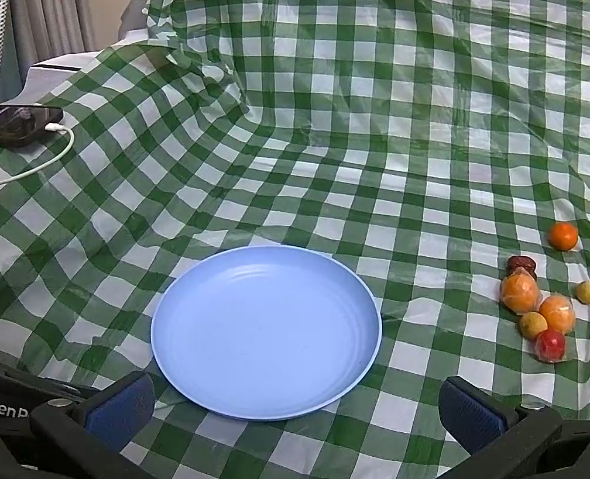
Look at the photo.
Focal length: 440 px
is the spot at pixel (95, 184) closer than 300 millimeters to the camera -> no
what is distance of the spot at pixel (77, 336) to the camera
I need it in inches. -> roughly 14.1 inches
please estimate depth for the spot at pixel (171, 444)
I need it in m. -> roughly 0.295 meters
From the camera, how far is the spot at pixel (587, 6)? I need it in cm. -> roughly 48.5 centimeters
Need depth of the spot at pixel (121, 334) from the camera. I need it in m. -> roughly 0.367 meters
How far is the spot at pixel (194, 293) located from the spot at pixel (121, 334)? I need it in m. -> roughly 0.080 meters
